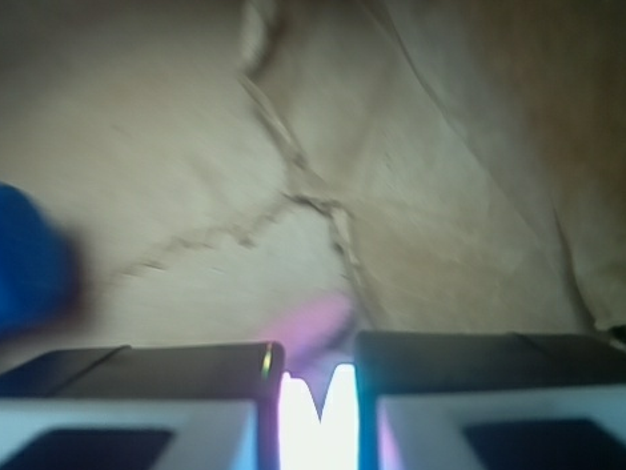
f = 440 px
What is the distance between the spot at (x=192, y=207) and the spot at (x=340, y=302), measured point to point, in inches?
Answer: Looks like 2.0 in.
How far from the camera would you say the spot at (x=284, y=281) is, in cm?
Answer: Approximately 12.6 cm.
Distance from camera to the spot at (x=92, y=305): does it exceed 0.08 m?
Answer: Yes.
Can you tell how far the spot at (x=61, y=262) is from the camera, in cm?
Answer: Maybe 11.8 cm.
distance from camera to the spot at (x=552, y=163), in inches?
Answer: The depth is 5.0 in.
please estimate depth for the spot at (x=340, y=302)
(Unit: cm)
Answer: Estimated at 12.5 cm.
